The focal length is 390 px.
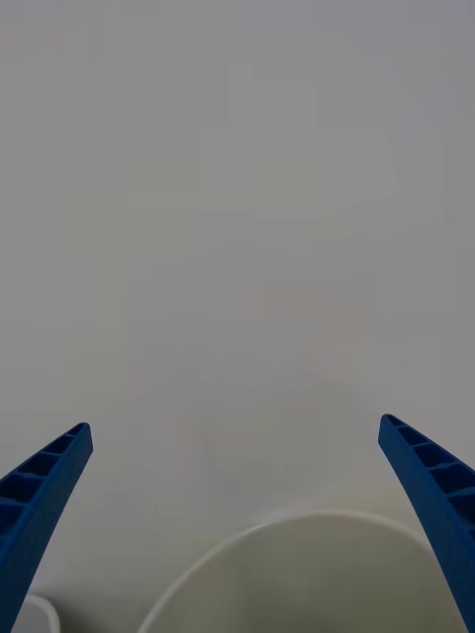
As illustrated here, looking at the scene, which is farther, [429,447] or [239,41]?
[239,41]

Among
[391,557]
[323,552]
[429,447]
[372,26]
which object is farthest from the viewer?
[323,552]

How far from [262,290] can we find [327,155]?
0.307 ft

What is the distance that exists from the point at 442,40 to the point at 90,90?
0.215 metres

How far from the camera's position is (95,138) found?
0.244 metres

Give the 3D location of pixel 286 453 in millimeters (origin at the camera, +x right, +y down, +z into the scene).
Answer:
(37, 100, 283)

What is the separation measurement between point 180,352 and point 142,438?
7.2cm

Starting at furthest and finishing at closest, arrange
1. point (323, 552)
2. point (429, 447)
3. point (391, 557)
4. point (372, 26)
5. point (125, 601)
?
point (125, 601) > point (323, 552) > point (391, 557) > point (372, 26) > point (429, 447)

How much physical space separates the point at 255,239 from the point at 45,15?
0.609 feet

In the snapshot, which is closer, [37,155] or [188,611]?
[37,155]

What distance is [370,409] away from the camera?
0.275 meters

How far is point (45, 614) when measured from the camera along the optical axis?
29.1 cm

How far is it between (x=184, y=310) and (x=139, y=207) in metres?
0.073

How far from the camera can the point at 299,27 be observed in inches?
9.02

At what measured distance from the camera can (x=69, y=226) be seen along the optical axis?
255 mm

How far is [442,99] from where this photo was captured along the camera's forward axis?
0.233 m

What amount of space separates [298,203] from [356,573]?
261 millimetres

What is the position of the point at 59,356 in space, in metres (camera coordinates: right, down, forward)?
(-0.123, 0.027, 0.270)

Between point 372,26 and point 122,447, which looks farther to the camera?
point 122,447

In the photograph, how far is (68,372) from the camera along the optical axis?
272 millimetres

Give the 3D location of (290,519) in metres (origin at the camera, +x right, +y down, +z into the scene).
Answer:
(0.041, 0.154, 0.294)

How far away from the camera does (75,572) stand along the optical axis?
0.310m

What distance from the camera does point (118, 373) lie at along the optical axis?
0.272 meters
